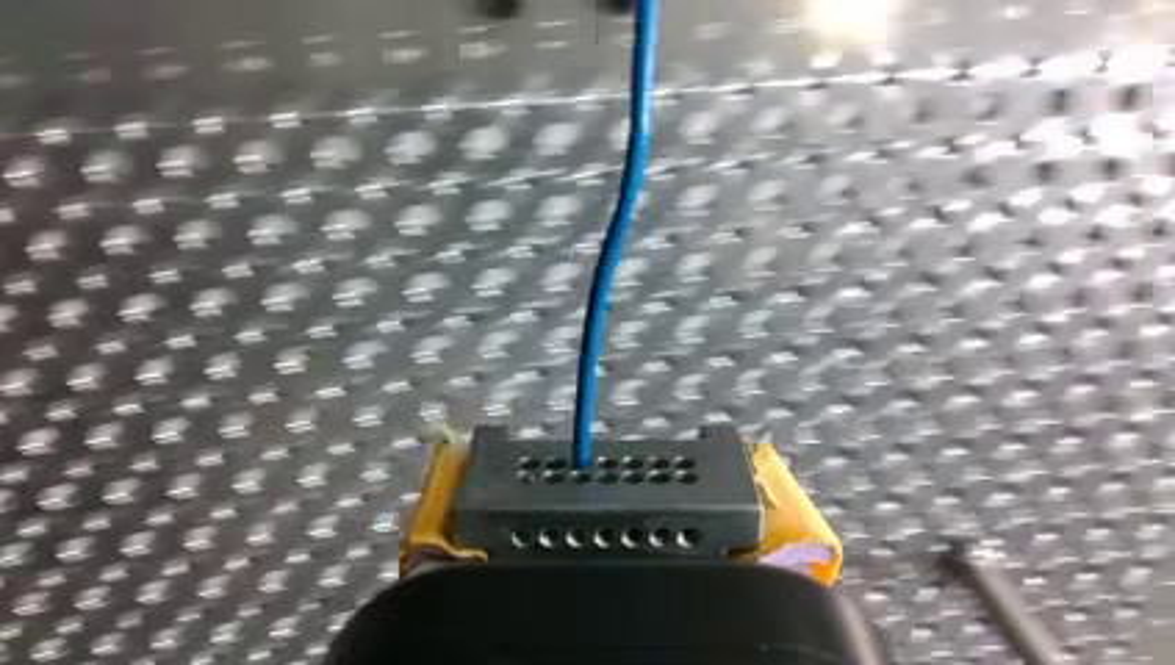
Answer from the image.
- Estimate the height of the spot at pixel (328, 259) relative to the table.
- about 0.0 cm
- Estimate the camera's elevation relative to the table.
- about 23.2 cm
